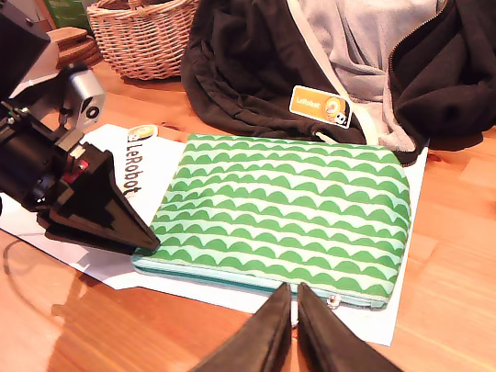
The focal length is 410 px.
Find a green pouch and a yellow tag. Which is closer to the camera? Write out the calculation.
Green pouch: pixel (257, 214), depth: about 33.9 cm
Yellow tag: pixel (312, 104), depth: about 54.0 cm
Compare the depths: 33.9 < 54.0
Closer to the camera: green pouch
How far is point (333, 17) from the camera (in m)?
0.512
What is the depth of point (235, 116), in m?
0.546
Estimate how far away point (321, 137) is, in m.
0.474
